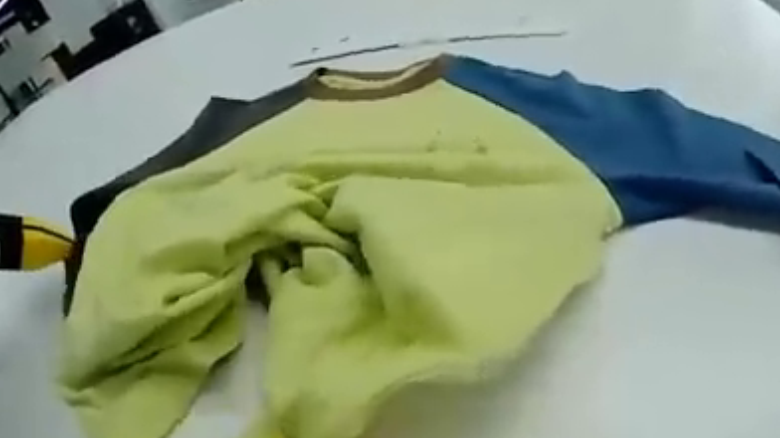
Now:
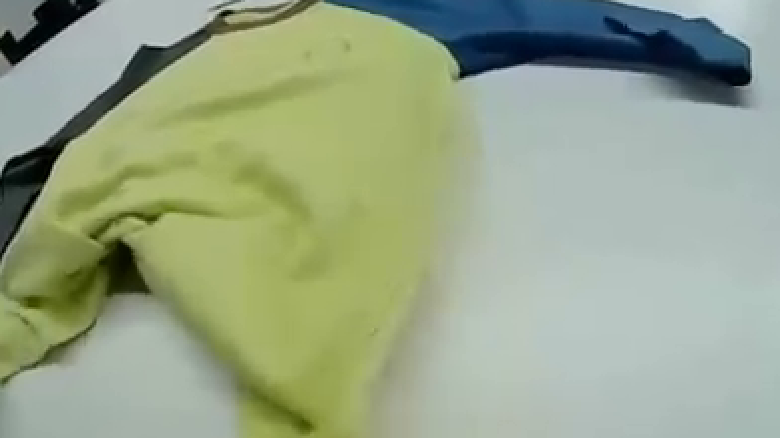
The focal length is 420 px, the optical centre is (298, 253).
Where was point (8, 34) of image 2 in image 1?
[64, 46]
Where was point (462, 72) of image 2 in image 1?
[622, 219]
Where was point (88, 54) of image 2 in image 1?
[148, 90]
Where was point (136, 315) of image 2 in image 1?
out of view
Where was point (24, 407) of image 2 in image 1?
out of view
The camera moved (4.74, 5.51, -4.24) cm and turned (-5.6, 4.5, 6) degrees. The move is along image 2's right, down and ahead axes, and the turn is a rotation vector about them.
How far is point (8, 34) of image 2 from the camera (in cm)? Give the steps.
Same point in image 1: (64, 46)
Lens distortion: too large to triangulate
Depth by eye ≈ 238.4 cm
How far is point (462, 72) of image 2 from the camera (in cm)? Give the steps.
Same point in image 1: (622, 219)
Lens distortion: too large to triangulate
Depth by eye ≈ 21.0 cm
